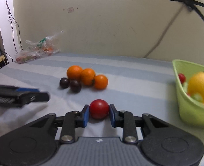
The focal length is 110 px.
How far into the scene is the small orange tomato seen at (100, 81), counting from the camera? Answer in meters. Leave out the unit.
0.210
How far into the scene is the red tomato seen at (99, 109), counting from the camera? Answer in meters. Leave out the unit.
0.128
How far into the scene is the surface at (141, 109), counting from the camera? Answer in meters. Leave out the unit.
0.167
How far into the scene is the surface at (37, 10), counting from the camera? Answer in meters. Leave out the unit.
0.446
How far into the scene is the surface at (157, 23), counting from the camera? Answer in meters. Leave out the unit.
0.315
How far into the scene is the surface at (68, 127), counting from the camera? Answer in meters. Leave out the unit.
0.067
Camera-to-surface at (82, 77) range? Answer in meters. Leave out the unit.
0.224
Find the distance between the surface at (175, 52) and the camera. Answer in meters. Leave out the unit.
0.340
